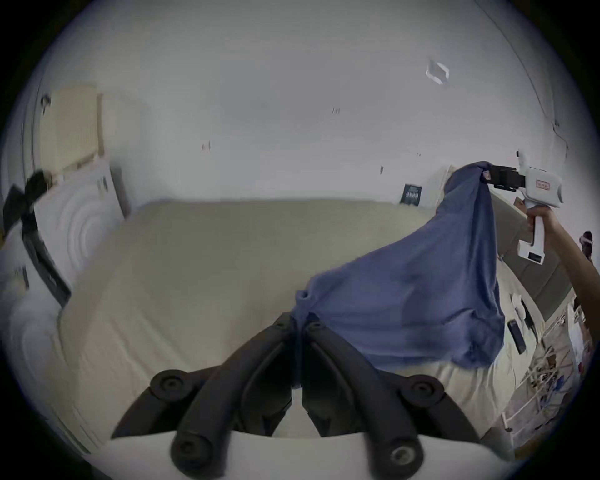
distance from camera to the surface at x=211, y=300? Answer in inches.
Maybe 14.7 inches.
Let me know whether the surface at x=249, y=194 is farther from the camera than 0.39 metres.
yes
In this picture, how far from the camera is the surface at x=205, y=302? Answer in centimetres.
About 36.3 centimetres from the camera.
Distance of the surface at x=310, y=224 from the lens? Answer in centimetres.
The depth is 69.3 centimetres.
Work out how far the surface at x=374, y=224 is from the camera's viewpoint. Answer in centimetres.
About 74.4 centimetres from the camera.
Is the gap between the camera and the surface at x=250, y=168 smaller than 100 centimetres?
yes
